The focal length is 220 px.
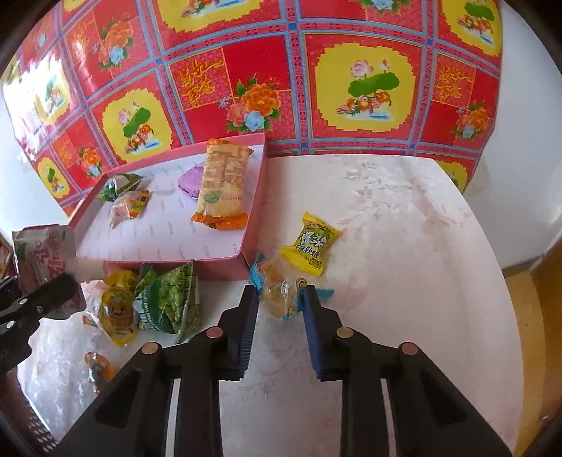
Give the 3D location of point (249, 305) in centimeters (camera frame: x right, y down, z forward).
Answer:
(-1.5, 3.4, 10.0)

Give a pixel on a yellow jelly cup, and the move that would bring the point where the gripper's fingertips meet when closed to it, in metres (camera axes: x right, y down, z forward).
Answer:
(117, 313), offset (-0.128, 0.024, -0.006)

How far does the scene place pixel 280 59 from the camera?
0.542 feet

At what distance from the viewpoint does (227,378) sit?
0.211ft

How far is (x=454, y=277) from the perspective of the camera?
123 millimetres

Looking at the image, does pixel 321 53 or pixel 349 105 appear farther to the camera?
pixel 349 105

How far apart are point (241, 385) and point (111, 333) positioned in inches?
4.45

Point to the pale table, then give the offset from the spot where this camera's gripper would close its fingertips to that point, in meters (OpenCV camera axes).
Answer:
[386, 246], offset (0.080, -0.028, 0.023)

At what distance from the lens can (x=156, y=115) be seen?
0.682ft

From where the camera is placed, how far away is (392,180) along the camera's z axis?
0.654 feet

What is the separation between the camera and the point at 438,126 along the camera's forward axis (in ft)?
0.65

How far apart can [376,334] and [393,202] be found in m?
0.12

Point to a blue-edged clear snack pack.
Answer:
(275,292)

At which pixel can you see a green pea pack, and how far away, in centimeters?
(168,302), 11.9 centimeters

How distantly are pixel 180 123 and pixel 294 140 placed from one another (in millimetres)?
146

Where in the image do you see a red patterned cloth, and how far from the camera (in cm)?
(351, 88), 18.3 cm

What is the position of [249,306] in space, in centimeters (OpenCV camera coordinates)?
(-1.5, 3.4, 10.0)

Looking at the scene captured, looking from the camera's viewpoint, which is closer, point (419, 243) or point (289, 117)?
point (419, 243)

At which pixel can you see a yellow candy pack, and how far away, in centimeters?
[310, 246], 14.8 centimeters

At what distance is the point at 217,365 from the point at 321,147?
0.25 m

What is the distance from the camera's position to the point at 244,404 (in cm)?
9.8

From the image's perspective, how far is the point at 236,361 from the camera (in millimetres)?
67

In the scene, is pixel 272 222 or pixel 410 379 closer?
pixel 410 379
